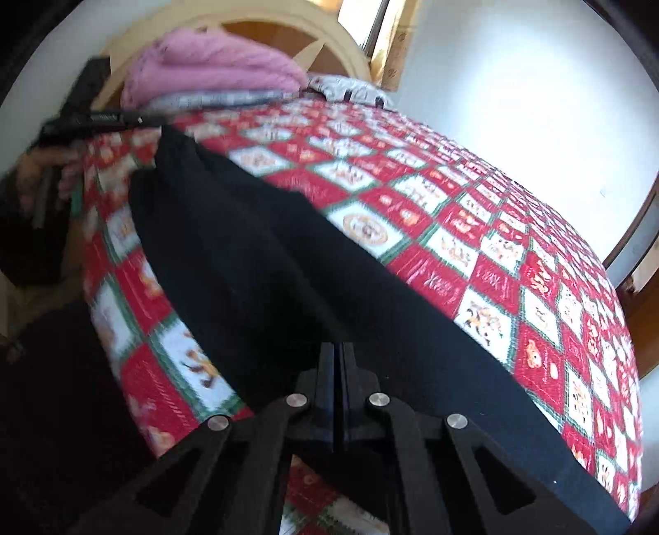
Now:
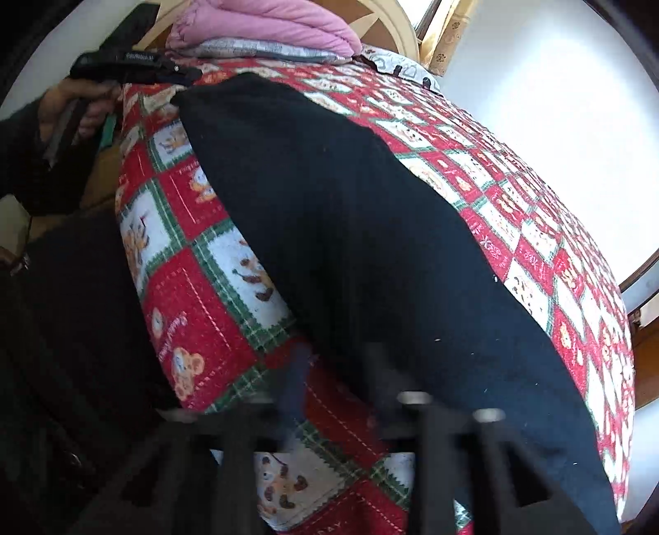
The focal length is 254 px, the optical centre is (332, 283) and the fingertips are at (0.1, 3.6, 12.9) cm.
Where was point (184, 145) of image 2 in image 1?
[132, 233]
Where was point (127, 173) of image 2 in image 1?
[90, 263]
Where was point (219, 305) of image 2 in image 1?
[175, 393]
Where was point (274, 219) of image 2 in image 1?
[209, 310]
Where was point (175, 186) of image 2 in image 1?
[128, 279]
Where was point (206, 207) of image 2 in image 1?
[154, 300]
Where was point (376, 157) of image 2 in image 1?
[289, 227]
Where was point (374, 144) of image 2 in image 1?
[290, 211]
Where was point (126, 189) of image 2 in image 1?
[91, 282]
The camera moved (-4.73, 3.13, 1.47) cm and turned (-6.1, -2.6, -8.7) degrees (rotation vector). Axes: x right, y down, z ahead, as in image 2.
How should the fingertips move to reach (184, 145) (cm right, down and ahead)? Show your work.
Match in image 1: (132, 233)
Lens distortion: too large to triangulate
Estimated depth ≈ 19.9 cm
Right of the camera ≈ -15.2 cm
Down from the camera ≈ -14.2 cm
Offset = (right, down, depth) − fingertips = (-15.2, -14.2, 19.9) − (0.1, 3.6, 12.9) = (-15.3, -17.8, 7.0) cm
Between the fingers? no
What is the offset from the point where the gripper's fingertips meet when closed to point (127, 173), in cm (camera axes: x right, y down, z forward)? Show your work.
Match in image 1: (90, 263)
Lens distortion: too large to triangulate
Estimated depth ≈ 17.6 cm
Right of the camera ≈ -20.8 cm
Down from the camera ≈ -11.2 cm
Offset = (right, down, depth) − fingertips = (-20.8, -11.2, 17.6) − (0.1, 3.6, 12.9) = (-20.9, -14.8, 4.7) cm
Between the fingers? no
